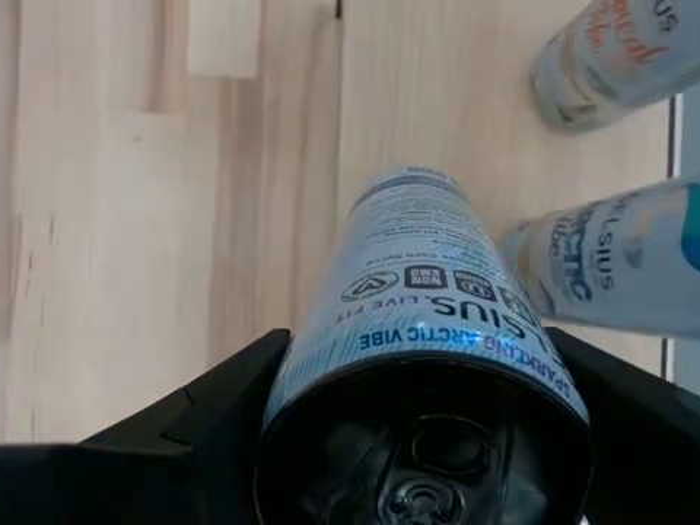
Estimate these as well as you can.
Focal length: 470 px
how far from the can at 428,414 are the gripper tips right now
Round it.
Answer:
~4 cm
